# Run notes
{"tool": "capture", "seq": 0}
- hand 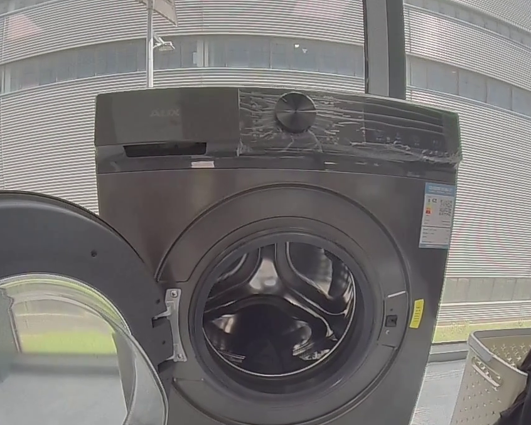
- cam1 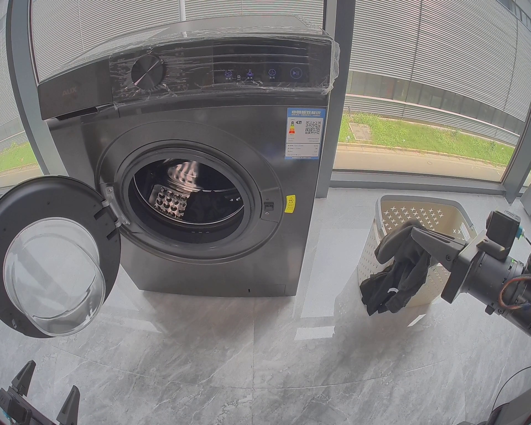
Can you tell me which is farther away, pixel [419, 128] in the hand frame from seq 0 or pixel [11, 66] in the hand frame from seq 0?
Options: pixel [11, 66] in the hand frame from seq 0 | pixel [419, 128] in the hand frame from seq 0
pixel [11, 66] in the hand frame from seq 0
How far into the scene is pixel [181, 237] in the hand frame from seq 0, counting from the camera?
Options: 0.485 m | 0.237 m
0.485 m
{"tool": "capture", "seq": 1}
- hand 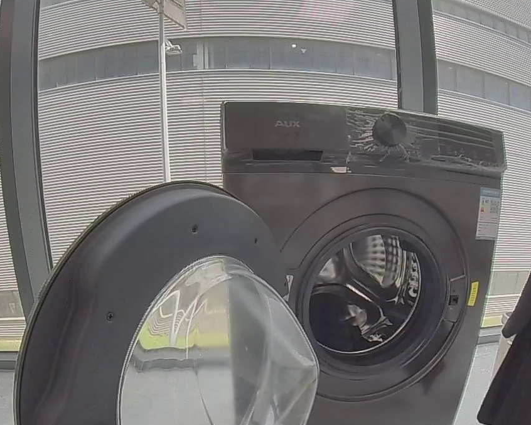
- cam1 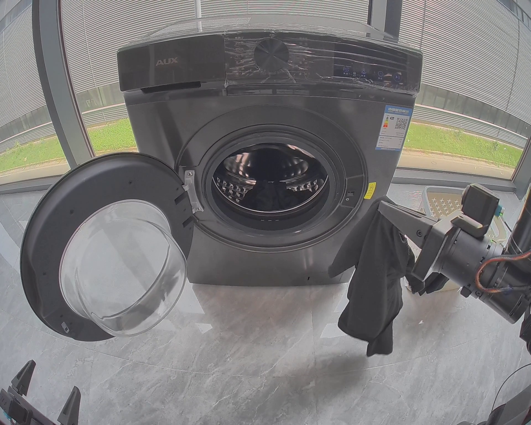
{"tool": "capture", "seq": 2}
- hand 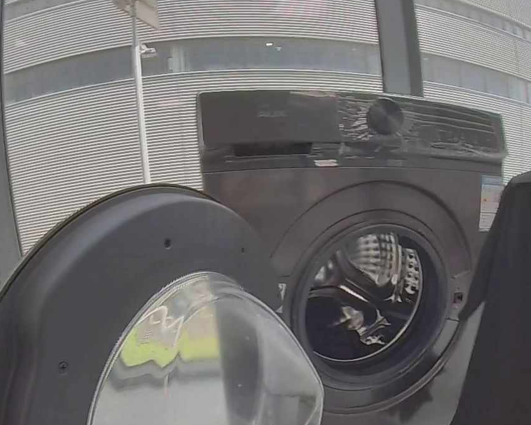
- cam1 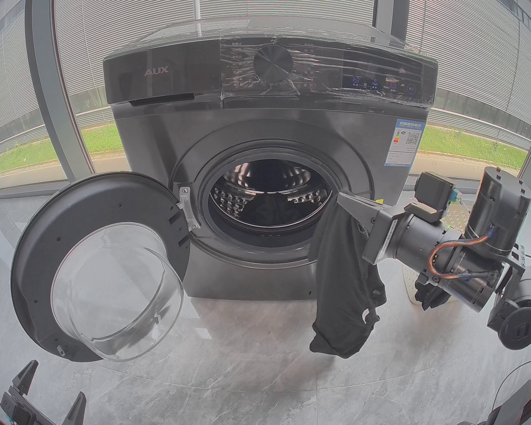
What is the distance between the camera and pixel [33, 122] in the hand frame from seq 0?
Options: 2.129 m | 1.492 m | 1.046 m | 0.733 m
1.046 m
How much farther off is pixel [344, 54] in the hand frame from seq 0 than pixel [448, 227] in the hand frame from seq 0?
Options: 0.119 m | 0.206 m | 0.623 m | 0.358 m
0.623 m
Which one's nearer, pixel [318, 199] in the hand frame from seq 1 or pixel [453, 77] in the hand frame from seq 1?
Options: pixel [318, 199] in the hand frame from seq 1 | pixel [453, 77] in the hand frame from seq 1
pixel [318, 199] in the hand frame from seq 1
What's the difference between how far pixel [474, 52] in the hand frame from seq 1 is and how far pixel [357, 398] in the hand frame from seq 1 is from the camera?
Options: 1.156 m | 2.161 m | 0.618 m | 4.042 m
0.618 m
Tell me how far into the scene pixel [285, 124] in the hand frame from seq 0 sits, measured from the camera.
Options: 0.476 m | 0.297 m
0.476 m
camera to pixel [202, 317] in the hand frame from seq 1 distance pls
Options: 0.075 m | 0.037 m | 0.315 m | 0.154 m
0.315 m
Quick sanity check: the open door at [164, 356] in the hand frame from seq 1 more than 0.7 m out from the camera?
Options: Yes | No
No
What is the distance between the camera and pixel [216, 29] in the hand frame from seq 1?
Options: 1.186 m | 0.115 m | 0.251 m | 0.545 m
1.186 m
